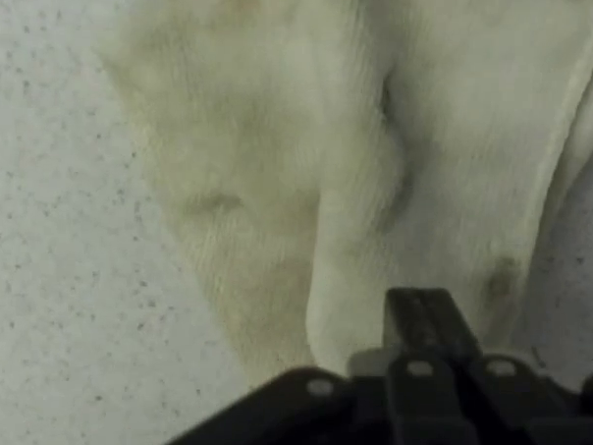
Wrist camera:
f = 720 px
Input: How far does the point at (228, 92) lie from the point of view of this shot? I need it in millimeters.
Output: 221
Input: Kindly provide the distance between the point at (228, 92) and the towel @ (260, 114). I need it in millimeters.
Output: 12
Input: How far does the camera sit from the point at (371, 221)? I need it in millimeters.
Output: 222
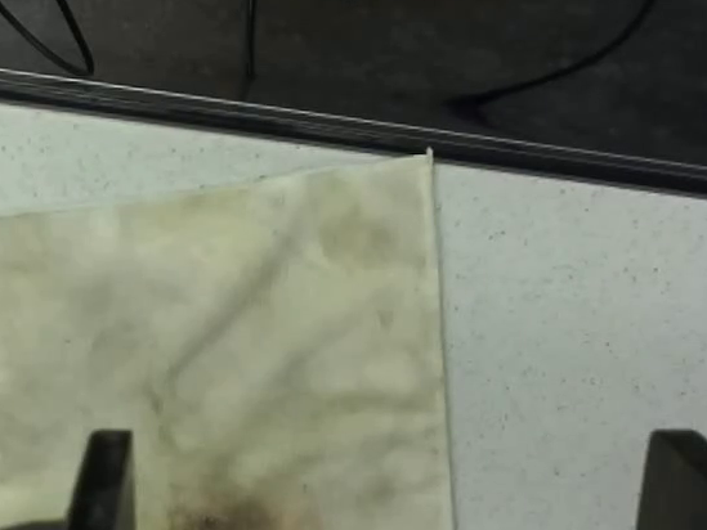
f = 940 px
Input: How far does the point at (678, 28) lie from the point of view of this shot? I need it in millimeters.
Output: 1422
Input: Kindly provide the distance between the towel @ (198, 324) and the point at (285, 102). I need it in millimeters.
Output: 909
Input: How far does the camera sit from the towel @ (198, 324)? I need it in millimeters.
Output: 481
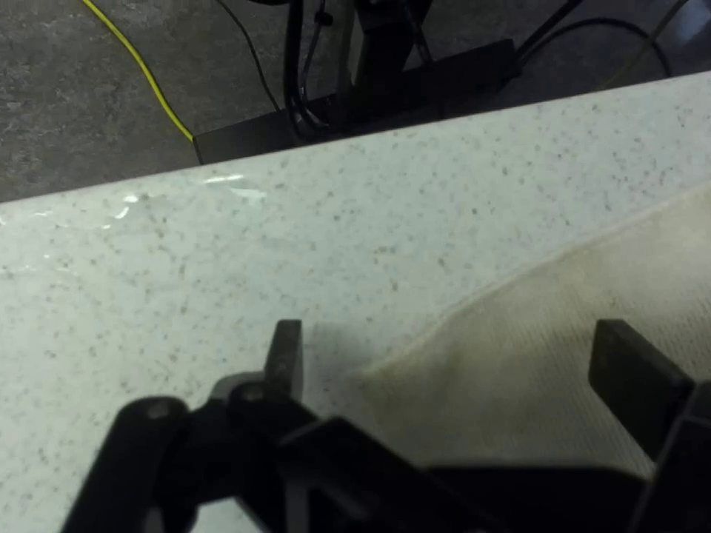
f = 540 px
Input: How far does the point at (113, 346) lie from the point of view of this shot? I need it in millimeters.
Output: 174
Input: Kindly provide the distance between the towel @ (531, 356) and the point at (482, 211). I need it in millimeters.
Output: 51
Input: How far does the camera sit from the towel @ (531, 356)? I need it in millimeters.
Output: 182
